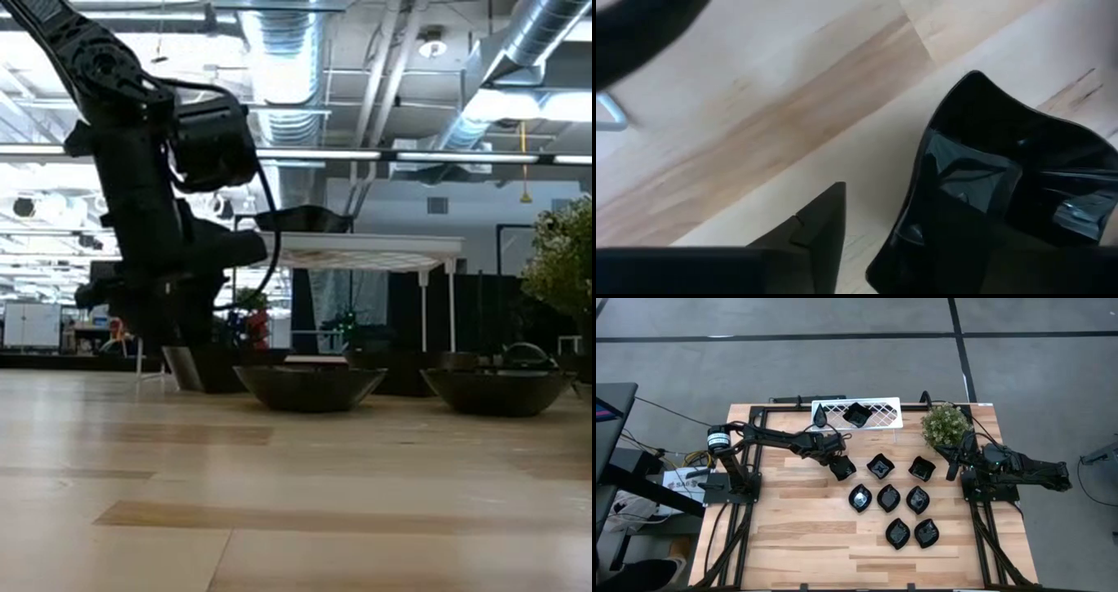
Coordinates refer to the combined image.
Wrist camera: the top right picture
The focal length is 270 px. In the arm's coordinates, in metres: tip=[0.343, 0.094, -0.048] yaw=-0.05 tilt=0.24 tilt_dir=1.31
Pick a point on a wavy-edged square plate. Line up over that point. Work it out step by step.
Wavy-edged square plate: at (1004, 179)
Where the gripper would land: (879, 186)
Gap right in the image ≈ 0.049 m
Gap up in the image ≈ 0.006 m
Image right, in the arm's axes = (cos(yaw), sin(yaw)) = (cos(-0.05), sin(-0.05)) = (0.999, -0.050)
Image up, in the arm's axes = (-sin(yaw), cos(yaw)) = (0.050, 0.999)
Move = gap right · image right + gap up · image up = 0.049 · (0.999, -0.050) + 0.006 · (0.050, 0.999) = (0.049, 0.004) m
New position = tip + move = (0.343, 0.094) + (0.049, 0.004) = (0.392, 0.098) m
Distance to move = √(0.049² + 0.004²) = 0.049 m
Lined up before moving (within 0.02 m)? 0.049 ≥ 0.02, so no
